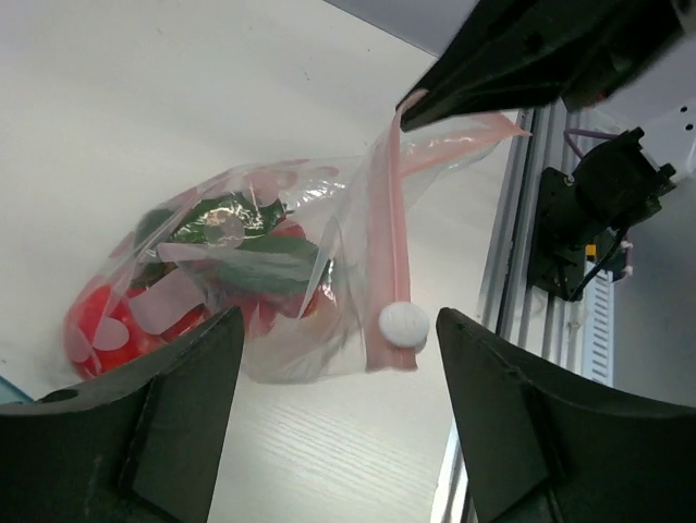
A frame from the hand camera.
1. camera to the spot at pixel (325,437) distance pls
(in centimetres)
36.0 cm
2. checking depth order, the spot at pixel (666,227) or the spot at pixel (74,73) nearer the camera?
the spot at pixel (74,73)
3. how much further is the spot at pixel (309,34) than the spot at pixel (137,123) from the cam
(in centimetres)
14.7 cm
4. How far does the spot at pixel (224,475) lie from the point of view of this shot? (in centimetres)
32.7 cm
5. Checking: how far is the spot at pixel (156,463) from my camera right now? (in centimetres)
8.0 cm
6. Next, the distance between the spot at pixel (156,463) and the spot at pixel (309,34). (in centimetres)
63.6 cm
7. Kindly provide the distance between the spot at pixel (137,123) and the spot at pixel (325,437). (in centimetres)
37.6 cm
